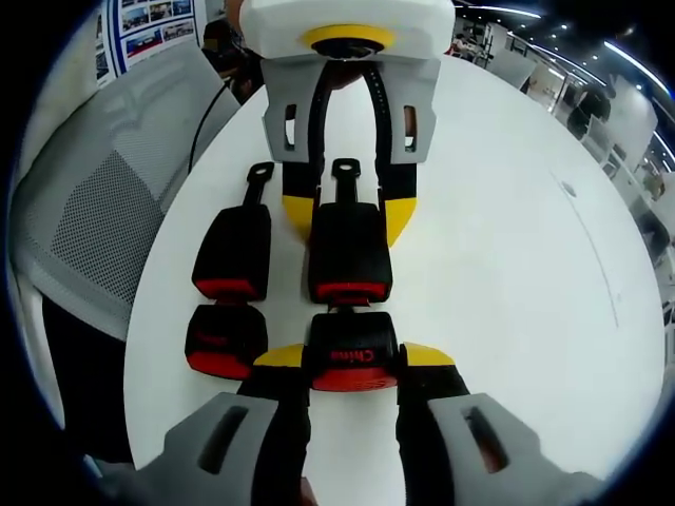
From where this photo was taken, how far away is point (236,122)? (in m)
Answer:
0.306
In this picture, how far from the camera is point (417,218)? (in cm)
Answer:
19.8
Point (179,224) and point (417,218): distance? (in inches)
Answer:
9.5
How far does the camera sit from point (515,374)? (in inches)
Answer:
4.7
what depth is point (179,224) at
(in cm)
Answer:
18.9
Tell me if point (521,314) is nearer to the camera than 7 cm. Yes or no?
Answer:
no
